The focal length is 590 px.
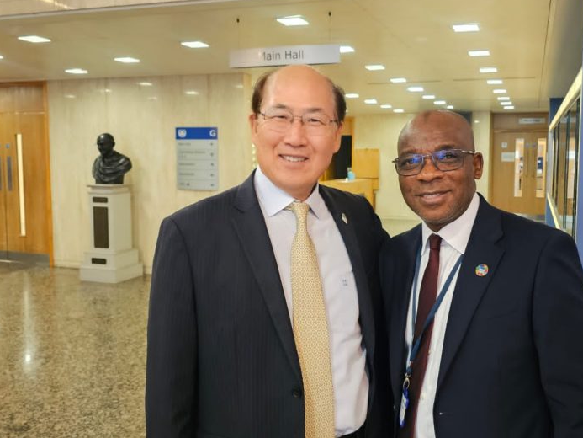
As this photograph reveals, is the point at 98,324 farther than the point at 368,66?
No

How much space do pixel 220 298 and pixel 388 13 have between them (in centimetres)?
422

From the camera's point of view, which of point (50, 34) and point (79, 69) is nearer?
point (50, 34)

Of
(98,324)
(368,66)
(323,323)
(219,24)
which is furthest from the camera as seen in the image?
(368,66)

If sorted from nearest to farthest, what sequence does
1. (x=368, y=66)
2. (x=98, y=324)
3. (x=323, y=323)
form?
1. (x=323, y=323)
2. (x=98, y=324)
3. (x=368, y=66)

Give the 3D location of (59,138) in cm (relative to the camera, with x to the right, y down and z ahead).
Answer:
(-403, -141, 1075)

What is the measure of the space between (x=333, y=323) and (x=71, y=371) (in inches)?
175

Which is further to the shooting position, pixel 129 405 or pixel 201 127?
pixel 201 127

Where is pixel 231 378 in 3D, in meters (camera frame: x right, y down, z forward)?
(-0.16, 0.43, 1.63)

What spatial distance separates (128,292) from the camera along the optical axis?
28.8 ft

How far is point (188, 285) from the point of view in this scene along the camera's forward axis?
63.9 inches

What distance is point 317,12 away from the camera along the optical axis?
16.8 ft

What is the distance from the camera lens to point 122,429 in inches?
168

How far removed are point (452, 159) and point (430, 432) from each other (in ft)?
2.49

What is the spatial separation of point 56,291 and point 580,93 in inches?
297

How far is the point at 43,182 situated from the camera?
1110 cm

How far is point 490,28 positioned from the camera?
574 centimetres

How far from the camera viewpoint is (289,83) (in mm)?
1637

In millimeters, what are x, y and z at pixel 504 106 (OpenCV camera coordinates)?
(5812, -3070, 15671)

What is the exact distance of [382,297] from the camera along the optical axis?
191 cm

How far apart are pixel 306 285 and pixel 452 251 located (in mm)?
430

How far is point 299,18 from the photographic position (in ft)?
17.9

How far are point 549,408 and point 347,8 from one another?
163 inches
